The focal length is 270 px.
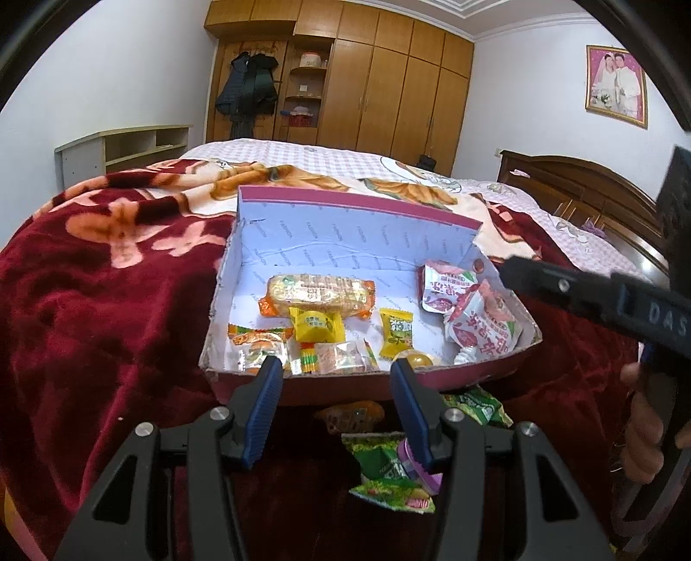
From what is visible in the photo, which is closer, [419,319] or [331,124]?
[419,319]

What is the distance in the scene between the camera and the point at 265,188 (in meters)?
0.225

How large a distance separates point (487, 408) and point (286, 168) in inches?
28.51

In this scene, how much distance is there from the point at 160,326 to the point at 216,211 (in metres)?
0.306

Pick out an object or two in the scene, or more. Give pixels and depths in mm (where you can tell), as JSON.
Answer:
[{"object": "orange wrapper", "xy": [350, 414], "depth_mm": 164}, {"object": "bed blanket", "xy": [87, 311]}, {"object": "box", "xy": [359, 225], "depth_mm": 270}]

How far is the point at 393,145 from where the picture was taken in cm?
254.2

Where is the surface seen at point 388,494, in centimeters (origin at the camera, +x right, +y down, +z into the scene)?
(3.1, 11.4, 11.7)

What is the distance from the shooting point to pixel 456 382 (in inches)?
7.26

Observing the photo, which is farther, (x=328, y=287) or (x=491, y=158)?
(x=491, y=158)

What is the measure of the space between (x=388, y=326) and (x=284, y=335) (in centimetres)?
8.9

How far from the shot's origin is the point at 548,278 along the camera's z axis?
93mm

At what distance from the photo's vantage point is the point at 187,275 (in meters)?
0.221

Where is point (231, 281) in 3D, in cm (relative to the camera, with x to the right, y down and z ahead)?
(-9.1, -1.2, 22.3)

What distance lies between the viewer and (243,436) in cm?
6.8

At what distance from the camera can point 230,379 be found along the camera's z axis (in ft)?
0.447

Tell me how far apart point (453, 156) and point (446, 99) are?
72.0 cm

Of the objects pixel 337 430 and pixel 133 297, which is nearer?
pixel 337 430

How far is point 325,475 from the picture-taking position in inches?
5.70
